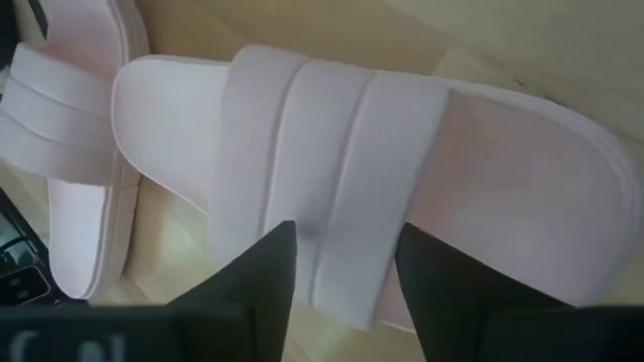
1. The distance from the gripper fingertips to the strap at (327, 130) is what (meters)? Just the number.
0.036
